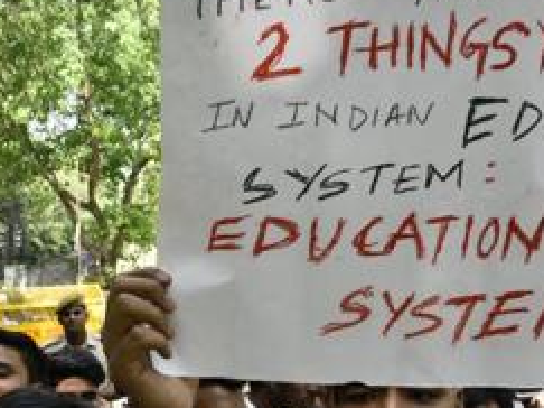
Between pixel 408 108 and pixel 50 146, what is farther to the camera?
pixel 50 146

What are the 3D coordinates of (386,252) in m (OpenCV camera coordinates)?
(0.17, 0.07, 1.89)

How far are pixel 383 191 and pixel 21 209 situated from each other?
5910 centimetres

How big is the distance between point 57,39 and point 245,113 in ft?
90.0

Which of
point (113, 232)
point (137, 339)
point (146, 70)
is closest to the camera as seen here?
point (137, 339)

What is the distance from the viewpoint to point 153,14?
29.1 m

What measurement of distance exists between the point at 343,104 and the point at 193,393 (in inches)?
19.8

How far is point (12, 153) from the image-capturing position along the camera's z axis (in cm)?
3098

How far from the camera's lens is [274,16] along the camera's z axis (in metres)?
1.90

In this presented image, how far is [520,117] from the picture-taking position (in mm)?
1910

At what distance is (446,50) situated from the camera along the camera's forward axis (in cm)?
191

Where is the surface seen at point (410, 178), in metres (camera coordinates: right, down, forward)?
(0.21, -0.04, 1.90)

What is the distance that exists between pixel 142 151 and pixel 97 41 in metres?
3.75

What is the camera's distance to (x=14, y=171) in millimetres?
31433

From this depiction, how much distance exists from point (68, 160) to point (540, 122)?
30268mm

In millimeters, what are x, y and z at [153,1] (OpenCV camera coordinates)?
(-2836, -4827, 29170)

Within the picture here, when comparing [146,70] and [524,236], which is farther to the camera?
[146,70]

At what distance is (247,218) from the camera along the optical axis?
1882 millimetres

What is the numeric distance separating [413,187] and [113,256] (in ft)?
109

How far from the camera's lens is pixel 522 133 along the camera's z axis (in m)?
1.91

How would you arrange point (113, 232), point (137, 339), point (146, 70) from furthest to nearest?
point (113, 232)
point (146, 70)
point (137, 339)

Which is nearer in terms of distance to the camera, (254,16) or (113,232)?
(254,16)

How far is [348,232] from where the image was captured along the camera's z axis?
1.90m
